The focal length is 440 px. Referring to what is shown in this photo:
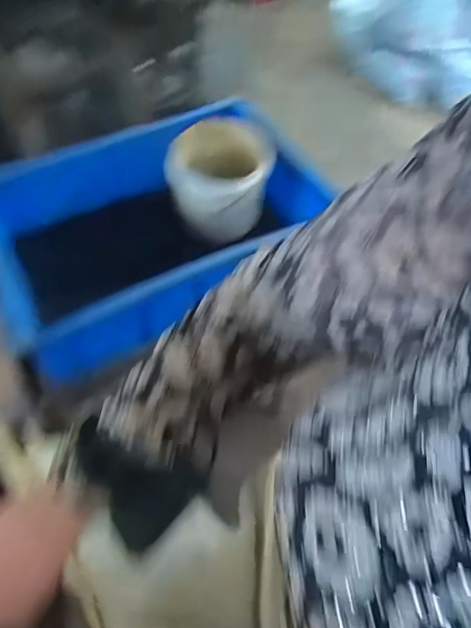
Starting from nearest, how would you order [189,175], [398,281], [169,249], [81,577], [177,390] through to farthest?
1. [398,281]
2. [177,390]
3. [81,577]
4. [189,175]
5. [169,249]

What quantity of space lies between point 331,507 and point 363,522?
1.5cm

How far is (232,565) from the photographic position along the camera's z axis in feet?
1.73

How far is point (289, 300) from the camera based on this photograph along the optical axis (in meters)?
0.25

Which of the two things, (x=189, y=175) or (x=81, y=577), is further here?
(x=189, y=175)

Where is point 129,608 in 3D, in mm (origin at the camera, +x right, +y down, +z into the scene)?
(-103, 286, 432)

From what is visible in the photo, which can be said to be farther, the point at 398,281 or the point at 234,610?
the point at 234,610

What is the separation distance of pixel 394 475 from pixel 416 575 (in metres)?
0.03

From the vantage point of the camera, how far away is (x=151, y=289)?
57.8 centimetres

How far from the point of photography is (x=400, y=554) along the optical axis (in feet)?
0.52

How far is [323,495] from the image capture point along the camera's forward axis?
0.605ft

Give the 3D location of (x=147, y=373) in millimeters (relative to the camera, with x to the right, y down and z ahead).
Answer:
(-63, 42, 311)

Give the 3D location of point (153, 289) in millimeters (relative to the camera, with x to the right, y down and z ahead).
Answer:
(-108, -33, 578)

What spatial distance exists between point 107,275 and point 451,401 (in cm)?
82.8

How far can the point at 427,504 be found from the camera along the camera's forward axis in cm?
15.7

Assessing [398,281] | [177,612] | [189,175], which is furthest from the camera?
[189,175]

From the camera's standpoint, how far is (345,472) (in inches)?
7.17

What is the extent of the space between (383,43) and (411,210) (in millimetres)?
2762

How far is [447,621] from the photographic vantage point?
147mm

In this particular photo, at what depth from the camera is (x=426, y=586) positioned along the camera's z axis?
152 mm

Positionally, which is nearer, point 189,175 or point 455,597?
point 455,597

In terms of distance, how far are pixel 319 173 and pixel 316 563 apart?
0.64m

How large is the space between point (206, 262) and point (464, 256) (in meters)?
0.44
